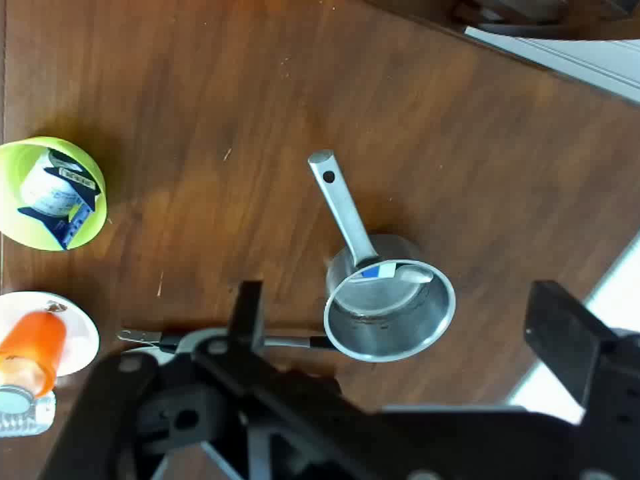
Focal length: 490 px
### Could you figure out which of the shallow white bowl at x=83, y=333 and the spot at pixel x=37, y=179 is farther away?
the shallow white bowl at x=83, y=333

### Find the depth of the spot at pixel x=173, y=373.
4.4 in

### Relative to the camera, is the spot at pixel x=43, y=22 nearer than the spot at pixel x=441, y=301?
yes

